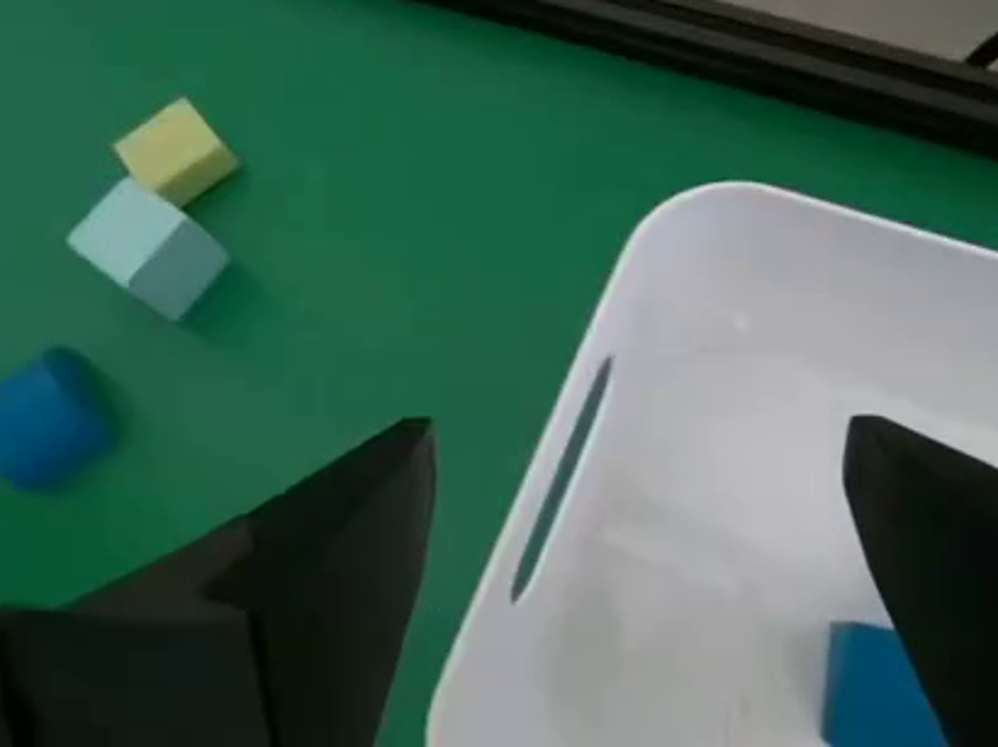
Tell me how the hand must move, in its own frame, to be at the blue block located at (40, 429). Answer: Move 6.7 in left, 2.4 in down and 4.4 in forward.
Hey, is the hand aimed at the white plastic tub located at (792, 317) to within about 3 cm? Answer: no
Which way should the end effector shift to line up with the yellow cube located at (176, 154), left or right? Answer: Left, judging by the image.
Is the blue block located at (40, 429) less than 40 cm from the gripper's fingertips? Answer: yes
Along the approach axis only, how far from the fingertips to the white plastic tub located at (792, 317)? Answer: Roughly 3.7 in.
